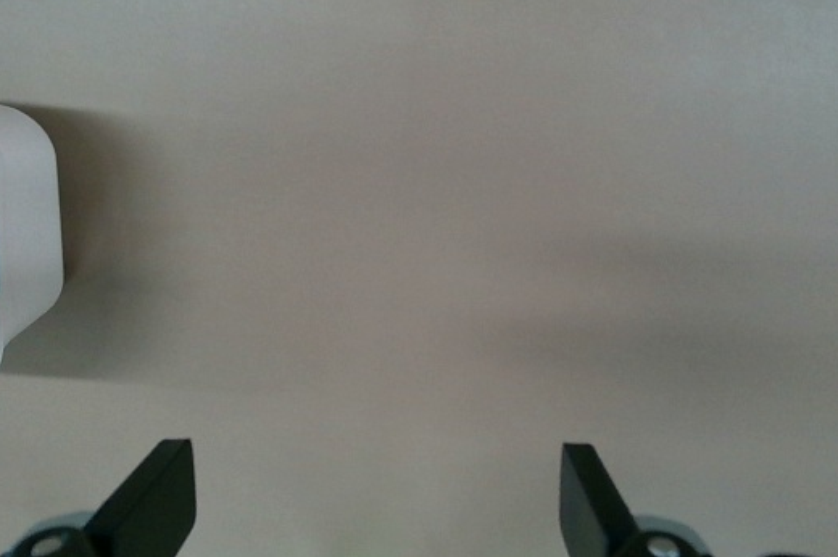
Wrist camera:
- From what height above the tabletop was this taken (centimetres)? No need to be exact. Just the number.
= 55
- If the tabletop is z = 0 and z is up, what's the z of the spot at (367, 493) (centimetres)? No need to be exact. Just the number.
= 0
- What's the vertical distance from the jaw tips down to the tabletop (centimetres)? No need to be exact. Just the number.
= 41
